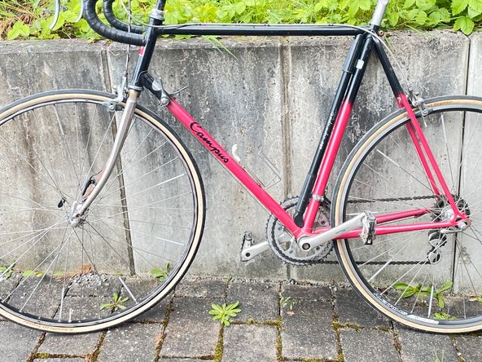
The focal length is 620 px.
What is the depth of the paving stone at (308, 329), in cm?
271.7
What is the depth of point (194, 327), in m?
2.738
